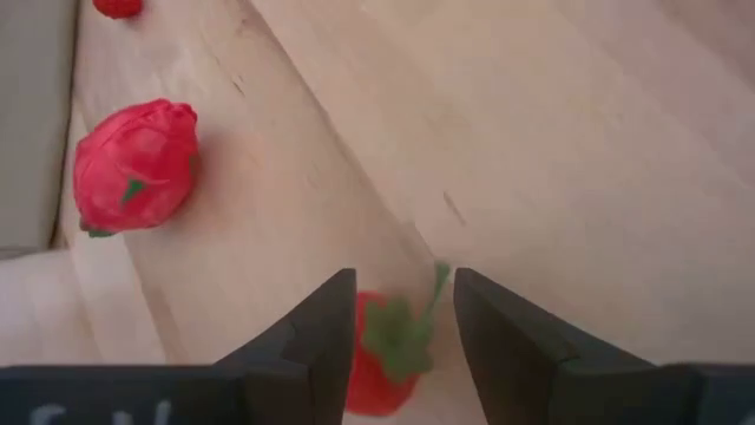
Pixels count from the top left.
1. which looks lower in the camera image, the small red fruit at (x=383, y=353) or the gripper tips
the small red fruit at (x=383, y=353)
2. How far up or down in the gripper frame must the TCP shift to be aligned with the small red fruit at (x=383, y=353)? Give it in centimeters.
down by 3.7 centimetres
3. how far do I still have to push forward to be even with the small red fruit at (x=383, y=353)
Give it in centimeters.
around 1.3 centimetres
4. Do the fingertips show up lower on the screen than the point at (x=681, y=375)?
no
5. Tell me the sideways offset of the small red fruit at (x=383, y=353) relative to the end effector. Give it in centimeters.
left by 0.7 centimetres
